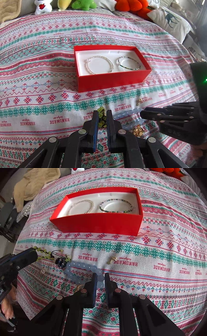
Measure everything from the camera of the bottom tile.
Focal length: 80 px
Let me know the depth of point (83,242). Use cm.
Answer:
about 16.5 cm
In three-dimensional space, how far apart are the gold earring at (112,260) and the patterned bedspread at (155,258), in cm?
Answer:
about 8.3 cm
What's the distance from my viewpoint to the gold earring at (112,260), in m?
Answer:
about 0.144 m
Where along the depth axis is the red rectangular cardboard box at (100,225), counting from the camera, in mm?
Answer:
about 136 mm
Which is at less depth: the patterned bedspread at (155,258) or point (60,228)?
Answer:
the patterned bedspread at (155,258)
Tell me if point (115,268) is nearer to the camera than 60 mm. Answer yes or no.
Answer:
no
